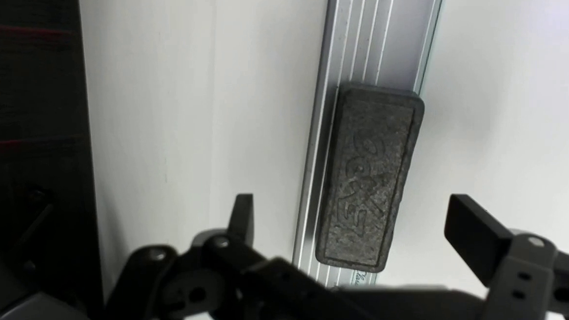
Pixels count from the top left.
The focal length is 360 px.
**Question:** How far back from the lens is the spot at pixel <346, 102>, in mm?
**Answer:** about 216 mm

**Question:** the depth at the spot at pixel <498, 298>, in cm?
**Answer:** about 8.2 cm

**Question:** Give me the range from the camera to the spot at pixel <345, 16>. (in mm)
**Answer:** about 218 mm

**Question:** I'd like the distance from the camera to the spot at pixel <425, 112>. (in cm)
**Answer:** about 25.2 cm

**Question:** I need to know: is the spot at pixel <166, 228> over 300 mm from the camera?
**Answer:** yes

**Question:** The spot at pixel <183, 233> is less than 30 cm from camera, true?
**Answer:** no

